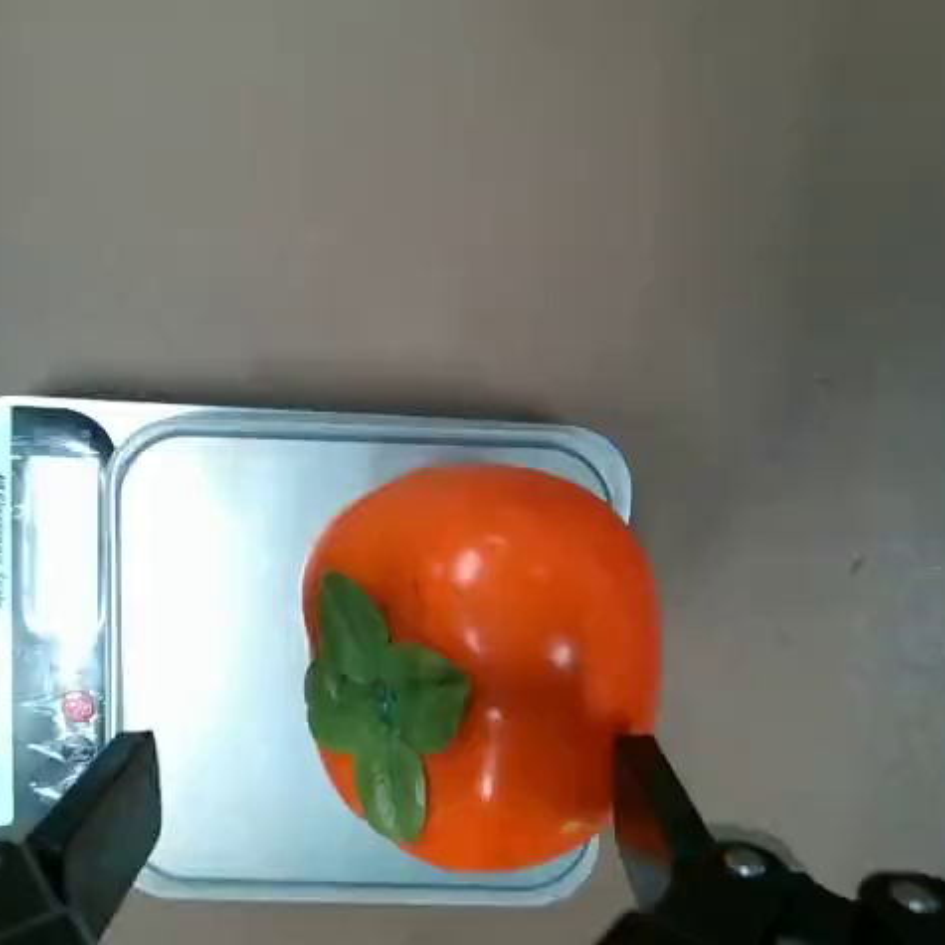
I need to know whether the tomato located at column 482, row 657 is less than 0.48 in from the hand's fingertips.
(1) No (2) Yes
(1) No
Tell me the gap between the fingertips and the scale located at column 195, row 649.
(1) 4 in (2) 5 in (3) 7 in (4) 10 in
(1) 4 in
